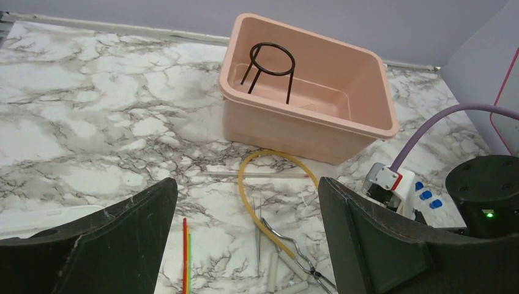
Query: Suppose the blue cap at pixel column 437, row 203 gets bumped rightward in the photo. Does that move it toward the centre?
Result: no
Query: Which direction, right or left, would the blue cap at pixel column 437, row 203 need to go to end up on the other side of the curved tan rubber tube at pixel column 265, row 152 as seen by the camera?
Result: left
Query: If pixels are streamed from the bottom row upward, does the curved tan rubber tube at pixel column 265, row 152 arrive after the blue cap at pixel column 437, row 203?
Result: yes
